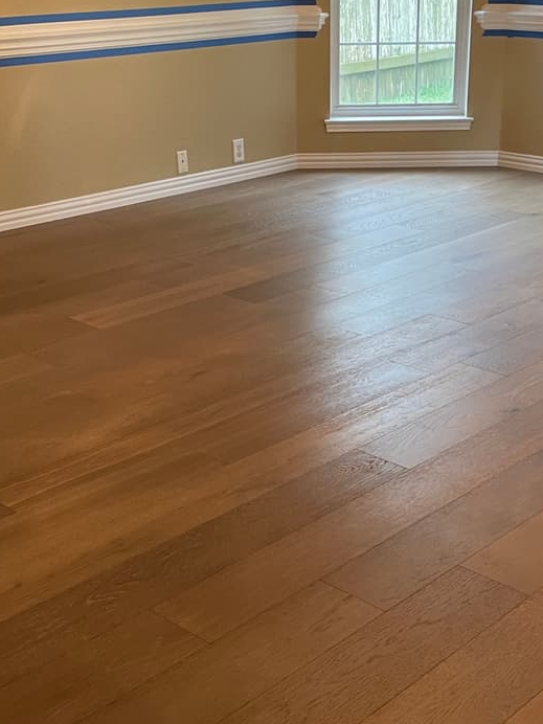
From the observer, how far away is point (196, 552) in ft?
8.18

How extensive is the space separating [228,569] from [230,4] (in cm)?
409

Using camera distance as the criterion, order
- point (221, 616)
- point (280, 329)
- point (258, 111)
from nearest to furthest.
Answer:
point (221, 616), point (280, 329), point (258, 111)

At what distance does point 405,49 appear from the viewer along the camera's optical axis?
6.23m

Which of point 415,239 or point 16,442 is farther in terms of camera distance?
point 415,239

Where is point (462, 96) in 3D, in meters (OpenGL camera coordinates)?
(1.09, 1.50, -6.32)

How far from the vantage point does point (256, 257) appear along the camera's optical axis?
15.5 feet

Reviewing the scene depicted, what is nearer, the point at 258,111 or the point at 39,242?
the point at 39,242

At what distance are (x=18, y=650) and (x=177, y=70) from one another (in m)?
4.06

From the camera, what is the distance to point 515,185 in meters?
5.98

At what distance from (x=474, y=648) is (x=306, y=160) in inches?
180

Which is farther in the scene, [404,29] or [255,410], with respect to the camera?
[404,29]

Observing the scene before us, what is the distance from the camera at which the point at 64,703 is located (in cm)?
201

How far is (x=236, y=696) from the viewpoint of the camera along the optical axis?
6.61 ft

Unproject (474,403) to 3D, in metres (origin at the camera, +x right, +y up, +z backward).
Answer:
(0.60, -0.12, -3.26)

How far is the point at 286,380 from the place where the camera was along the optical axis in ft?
11.3

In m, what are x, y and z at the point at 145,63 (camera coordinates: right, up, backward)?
(-0.61, 1.46, -5.55)

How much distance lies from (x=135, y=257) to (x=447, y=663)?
2993 millimetres

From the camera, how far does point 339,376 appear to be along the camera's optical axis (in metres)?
3.48

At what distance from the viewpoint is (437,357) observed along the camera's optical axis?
11.9 ft

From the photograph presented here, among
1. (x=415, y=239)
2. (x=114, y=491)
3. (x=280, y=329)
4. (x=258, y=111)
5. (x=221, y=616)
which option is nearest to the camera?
(x=221, y=616)

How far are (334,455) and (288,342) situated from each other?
883mm

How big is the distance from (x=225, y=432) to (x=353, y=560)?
2.50ft
